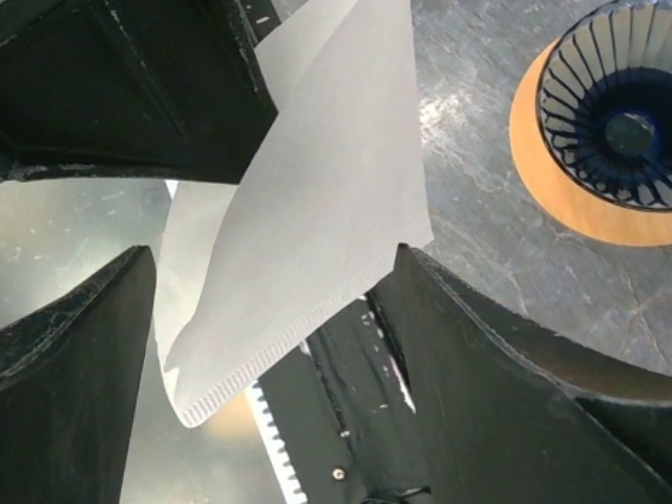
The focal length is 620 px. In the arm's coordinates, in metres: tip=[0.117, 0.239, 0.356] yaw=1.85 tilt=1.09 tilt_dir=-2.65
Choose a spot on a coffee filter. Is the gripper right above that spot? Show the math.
Coffee filter: pixel (321, 215)
Spot straight below the gripper: (321, 265)
Gap right in the picture ≈ 0.003 m
Gap up in the picture ≈ 0.015 m
Picture right, in the arm's axes = (cos(yaw), sin(yaw)) = (cos(1.85), sin(1.85)) = (-0.276, 0.961)
Picture up, in the arm's axes = (-sin(yaw), cos(yaw)) = (-0.961, -0.276)
Move = gap right × picture right + gap up × picture up = 0.003 × (-0.276, 0.961) + 0.015 × (-0.961, -0.276) = (-0.015, -0.001) m
Target = tip + move = (0.117, 0.239) + (-0.015, -0.001) = (0.102, 0.238) m
Distance to move = √((-0.015)² + (-0.001)²) = 0.015 m
Lined up (within 0.02 m)? 0.015 < 0.02, so yes
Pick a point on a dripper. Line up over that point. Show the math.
Dripper: pixel (662, 101)
Spot straight below the gripper: (321, 265)
Gap right in the picture ≈ 0.129 m
Gap up in the picture ≈ 0.084 m
Picture right, in the arm's axes = (cos(yaw), sin(yaw)) = (cos(1.85), sin(1.85)) = (-0.276, 0.961)
Picture up, in the arm's axes = (-sin(yaw), cos(yaw)) = (-0.961, -0.276)
Move = gap right × picture right + gap up × picture up = 0.129 × (-0.276, 0.961) + 0.084 × (-0.961, -0.276) = (-0.116, 0.101) m
Target = tip + move = (0.117, 0.239) + (-0.116, 0.101) = (0.001, 0.340) m
Distance to move = √((-0.116)² + 0.101²) = 0.154 m
Lined up before the move (within 0.02 m)? 0.154 ≥ 0.02, so no
